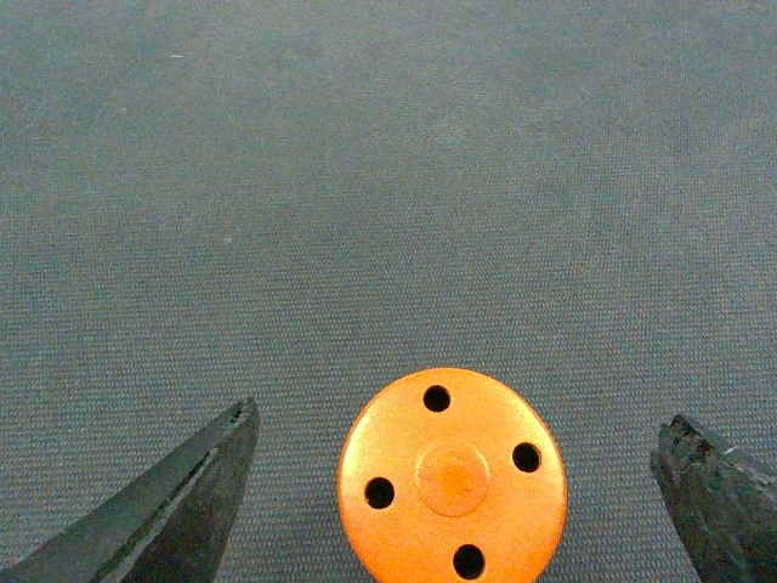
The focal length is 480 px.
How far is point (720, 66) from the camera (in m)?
0.27
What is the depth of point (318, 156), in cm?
23.4
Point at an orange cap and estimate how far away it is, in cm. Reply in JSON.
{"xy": [453, 475], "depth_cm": 8.8}
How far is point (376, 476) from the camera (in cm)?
8.9
